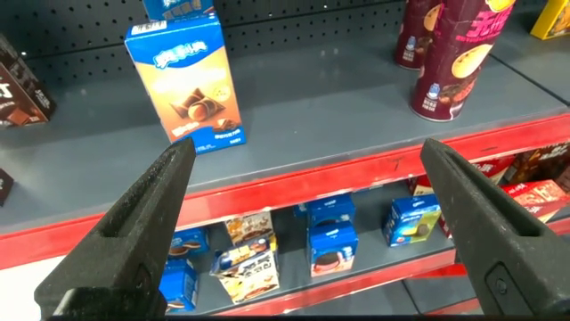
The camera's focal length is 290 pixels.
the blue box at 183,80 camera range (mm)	288
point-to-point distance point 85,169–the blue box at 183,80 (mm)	183
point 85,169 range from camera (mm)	356
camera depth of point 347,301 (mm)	1000
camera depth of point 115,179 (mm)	341
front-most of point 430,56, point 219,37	point 219,37
